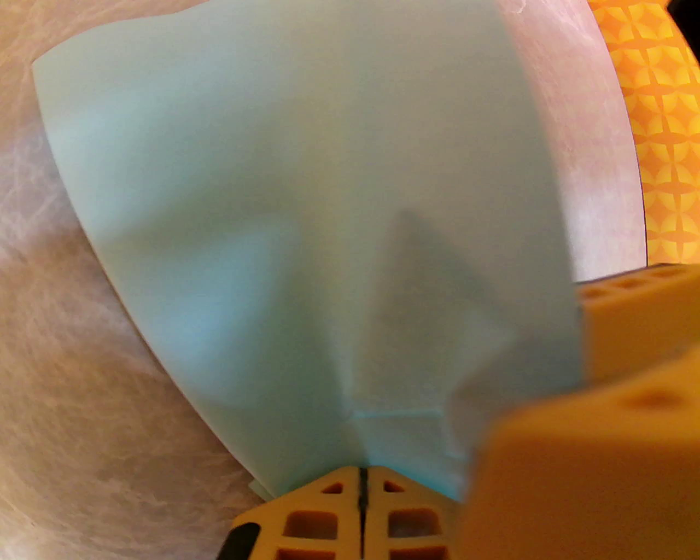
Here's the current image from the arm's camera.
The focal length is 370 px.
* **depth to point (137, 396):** 6 centimeters
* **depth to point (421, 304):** 8 centimeters
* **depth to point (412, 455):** 8 centimeters
